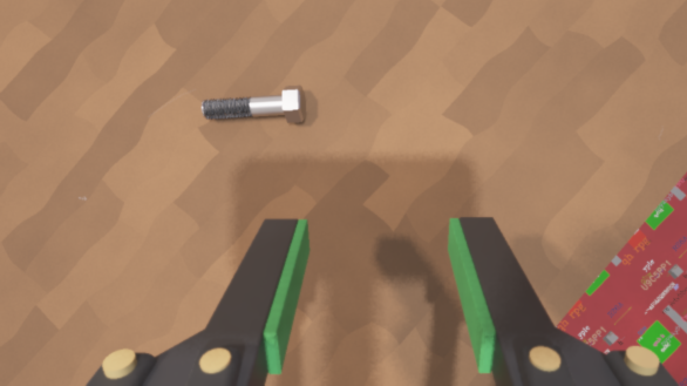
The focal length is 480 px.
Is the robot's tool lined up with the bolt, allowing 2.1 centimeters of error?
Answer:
No.
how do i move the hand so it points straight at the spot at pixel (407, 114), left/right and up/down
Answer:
Right by 1.1 centimeters / up by 1.1 centimeters.
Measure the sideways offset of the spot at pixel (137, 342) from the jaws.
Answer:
Left by 9.3 centimeters.
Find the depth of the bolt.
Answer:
Roughly 17.9 centimeters.
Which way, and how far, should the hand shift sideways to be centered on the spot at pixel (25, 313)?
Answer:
Left by 13.8 centimeters.
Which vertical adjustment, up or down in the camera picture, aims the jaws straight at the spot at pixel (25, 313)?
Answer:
Down.
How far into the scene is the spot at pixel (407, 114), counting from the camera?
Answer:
Roughly 18.5 centimeters.
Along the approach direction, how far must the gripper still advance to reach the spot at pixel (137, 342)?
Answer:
Roughly 3.5 centimeters.
